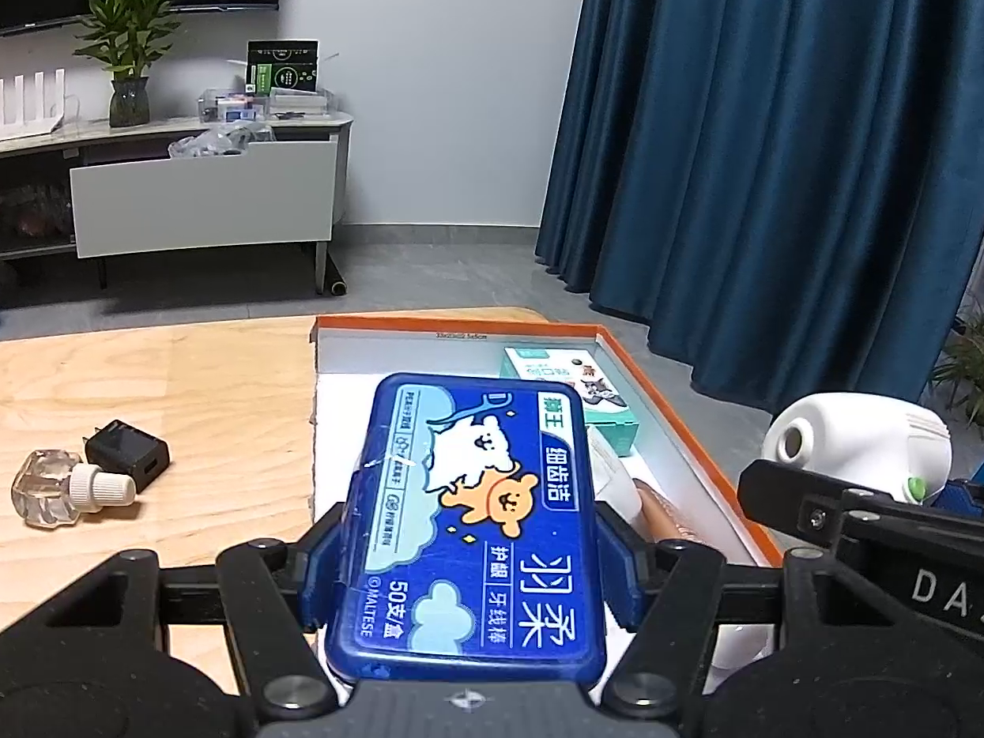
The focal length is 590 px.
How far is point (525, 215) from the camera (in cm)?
195.3
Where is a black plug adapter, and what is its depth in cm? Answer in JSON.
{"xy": [127, 454], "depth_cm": 30.1}
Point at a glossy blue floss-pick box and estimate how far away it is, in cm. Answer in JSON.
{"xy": [475, 529], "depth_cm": 12.7}
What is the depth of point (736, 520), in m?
0.299
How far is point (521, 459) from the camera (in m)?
0.142
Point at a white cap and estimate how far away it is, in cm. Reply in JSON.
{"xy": [111, 489], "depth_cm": 27.9}
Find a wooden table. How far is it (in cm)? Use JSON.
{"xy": [80, 553], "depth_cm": 25.8}
